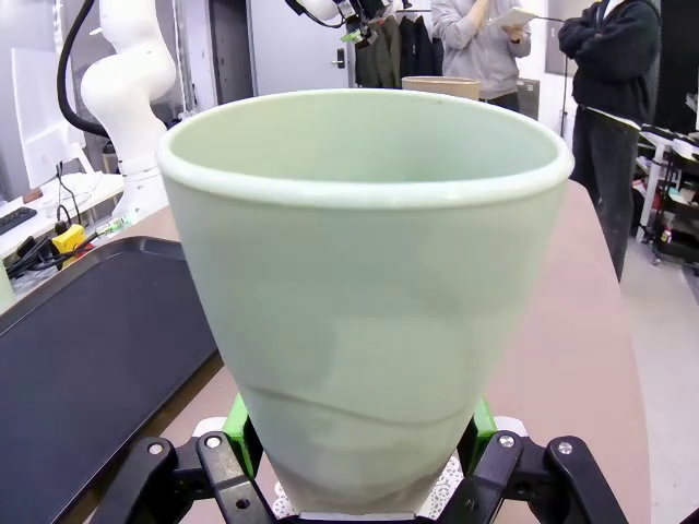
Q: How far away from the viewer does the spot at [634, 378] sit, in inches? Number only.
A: 8.8
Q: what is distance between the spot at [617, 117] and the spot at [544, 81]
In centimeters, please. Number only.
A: 230.2
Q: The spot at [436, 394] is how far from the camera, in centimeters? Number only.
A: 7.1
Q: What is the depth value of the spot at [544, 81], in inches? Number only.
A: 120.2
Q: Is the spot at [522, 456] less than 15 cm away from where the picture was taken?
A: Yes.
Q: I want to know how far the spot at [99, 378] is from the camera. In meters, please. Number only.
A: 0.246
